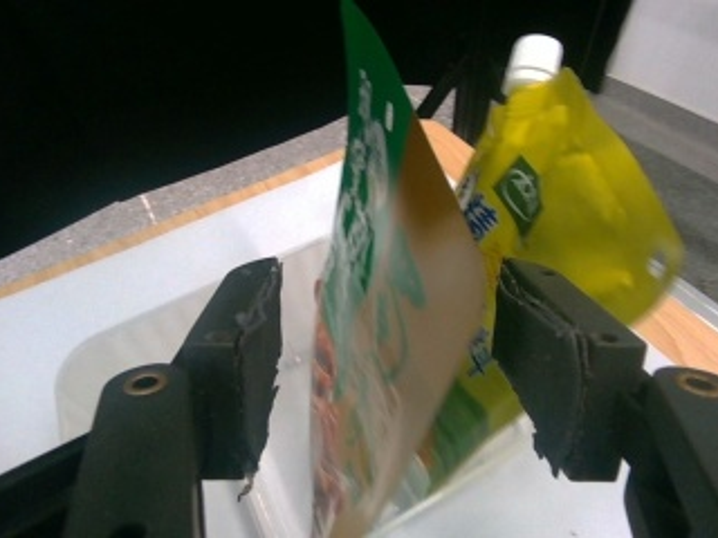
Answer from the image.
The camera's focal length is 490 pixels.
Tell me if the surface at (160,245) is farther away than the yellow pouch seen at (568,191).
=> Yes
